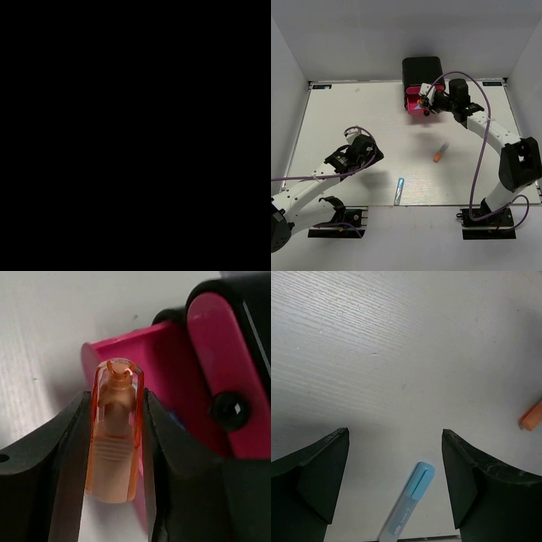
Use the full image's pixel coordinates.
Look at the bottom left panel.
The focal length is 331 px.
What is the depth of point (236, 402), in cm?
23.2
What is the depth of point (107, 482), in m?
0.139
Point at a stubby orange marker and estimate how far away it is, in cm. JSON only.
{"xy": [112, 446], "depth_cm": 13.5}
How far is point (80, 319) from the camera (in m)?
0.374
